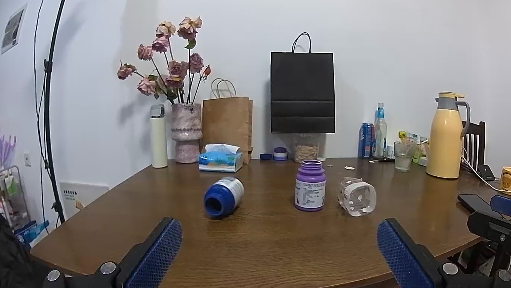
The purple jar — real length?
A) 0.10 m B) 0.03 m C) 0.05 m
A) 0.10 m
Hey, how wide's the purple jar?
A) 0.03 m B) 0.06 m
B) 0.06 m
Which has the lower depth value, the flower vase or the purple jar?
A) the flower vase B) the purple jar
B) the purple jar
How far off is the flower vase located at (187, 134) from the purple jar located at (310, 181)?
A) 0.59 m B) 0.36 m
A) 0.59 m
